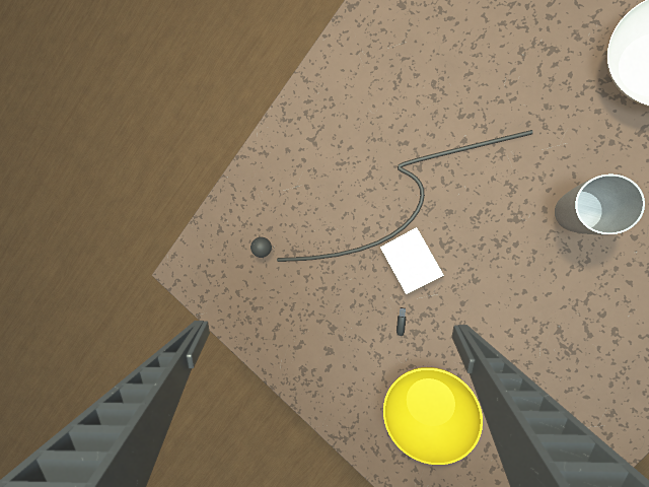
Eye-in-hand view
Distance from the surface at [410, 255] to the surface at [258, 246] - 223 millimetres
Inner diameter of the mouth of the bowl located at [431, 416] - 118 millimetres
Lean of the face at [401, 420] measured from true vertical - 37°
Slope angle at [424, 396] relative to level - 0°
